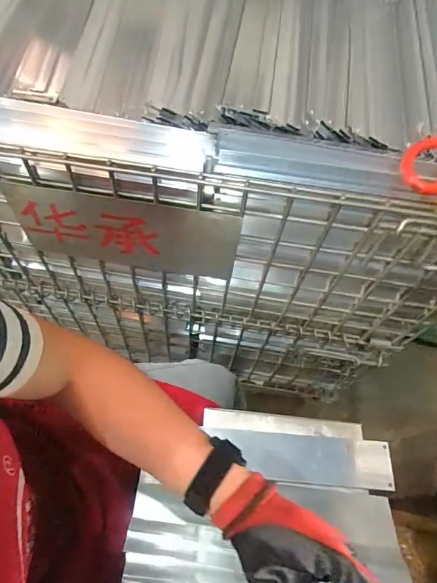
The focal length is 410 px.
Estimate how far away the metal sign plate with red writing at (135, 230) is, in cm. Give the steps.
Opposite edges: (13, 212), (238, 246)
Physical span ≈ 31.4 cm
Apparent span = √((238 − 13)² + (246 − 212)²) = 228 px
Depth = focal length × physical span / apparent span = 410 × 31.4 / 228 = 56.5 cm
